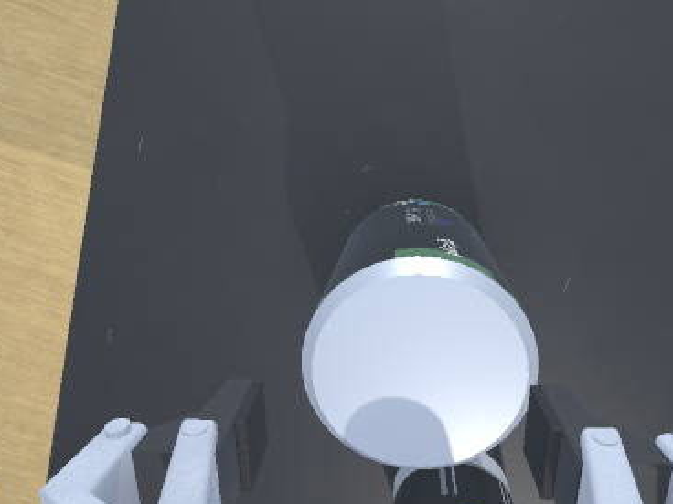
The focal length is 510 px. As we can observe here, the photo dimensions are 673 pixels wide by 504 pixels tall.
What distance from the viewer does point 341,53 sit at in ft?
0.78

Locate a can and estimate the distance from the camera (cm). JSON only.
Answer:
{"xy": [419, 342], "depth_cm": 15.0}

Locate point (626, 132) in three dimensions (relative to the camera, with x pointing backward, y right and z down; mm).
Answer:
(-227, 134, -55)

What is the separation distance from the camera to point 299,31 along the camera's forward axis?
0.776 feet

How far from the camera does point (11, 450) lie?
4.848 feet

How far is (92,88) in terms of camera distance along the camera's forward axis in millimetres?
1173

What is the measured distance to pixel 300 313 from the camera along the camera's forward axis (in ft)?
0.90

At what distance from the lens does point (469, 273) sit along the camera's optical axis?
14.5 cm

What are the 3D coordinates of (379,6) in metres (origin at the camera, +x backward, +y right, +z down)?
(-0.229, 0.020, -0.110)

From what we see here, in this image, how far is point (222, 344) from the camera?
0.28 m

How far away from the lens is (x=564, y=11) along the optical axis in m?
0.22
